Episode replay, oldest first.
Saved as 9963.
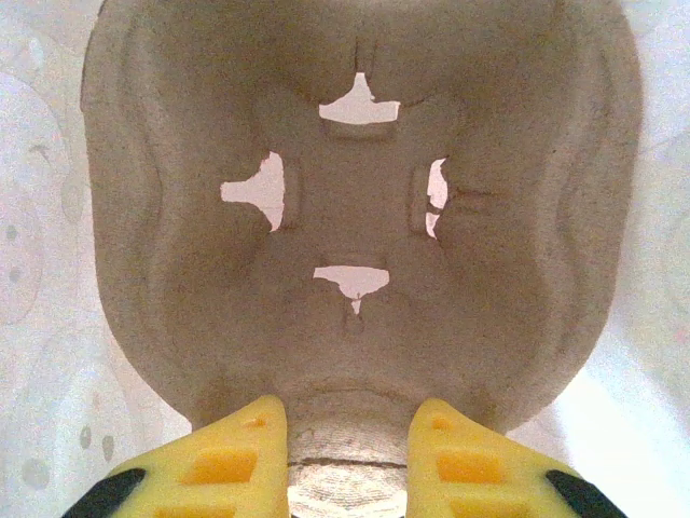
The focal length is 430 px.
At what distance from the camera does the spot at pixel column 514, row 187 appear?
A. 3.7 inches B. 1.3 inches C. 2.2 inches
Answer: A.
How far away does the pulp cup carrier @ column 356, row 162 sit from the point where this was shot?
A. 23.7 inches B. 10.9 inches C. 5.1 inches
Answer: C.
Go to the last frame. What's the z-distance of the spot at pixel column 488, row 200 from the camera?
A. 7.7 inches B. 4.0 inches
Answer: B.
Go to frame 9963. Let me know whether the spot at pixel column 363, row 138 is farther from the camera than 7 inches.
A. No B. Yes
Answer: A.
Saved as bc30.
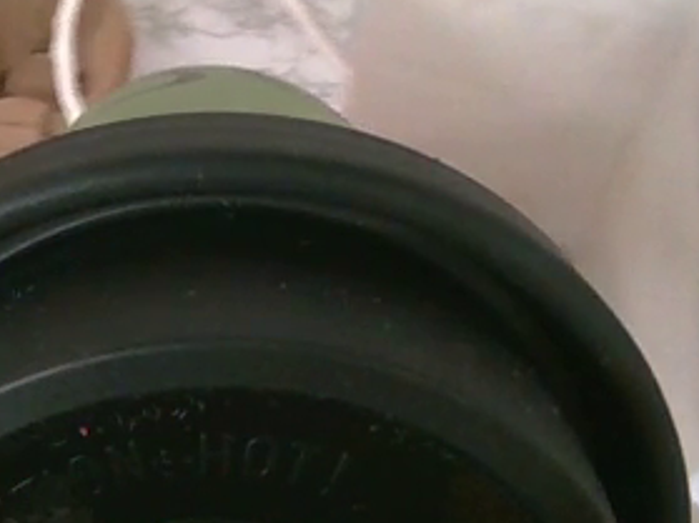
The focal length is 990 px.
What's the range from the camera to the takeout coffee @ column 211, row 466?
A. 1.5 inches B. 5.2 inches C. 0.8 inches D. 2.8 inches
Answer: D.
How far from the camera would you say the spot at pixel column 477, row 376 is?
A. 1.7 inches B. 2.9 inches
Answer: B.
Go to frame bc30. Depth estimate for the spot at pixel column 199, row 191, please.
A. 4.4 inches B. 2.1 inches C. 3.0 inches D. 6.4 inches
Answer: C.
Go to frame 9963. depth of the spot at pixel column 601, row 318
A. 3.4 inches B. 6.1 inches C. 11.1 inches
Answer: A.
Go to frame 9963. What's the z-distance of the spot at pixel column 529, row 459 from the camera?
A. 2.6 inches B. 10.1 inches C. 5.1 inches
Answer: A.
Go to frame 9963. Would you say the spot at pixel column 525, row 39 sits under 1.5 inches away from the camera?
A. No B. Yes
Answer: A.
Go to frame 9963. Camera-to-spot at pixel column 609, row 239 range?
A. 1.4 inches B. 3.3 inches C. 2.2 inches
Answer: B.
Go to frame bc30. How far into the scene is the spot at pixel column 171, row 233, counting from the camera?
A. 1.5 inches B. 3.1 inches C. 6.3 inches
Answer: B.
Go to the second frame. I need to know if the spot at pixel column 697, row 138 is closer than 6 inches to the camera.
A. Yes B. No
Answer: B.
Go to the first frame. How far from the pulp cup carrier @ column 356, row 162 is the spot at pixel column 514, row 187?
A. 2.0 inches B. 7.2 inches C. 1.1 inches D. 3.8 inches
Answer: A.
